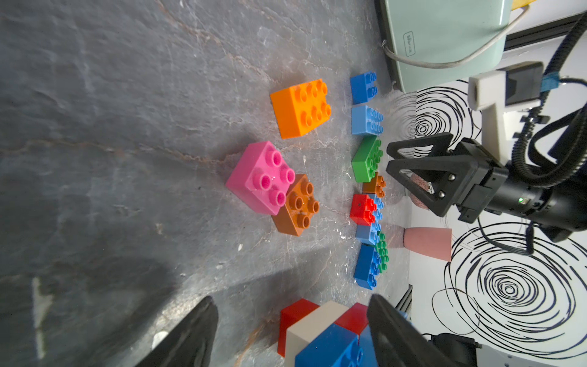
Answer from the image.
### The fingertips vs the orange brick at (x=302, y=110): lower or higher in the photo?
lower

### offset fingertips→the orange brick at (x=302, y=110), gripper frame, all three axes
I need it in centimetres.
right: 0.9 / up: 6.6 / forward: 9.5

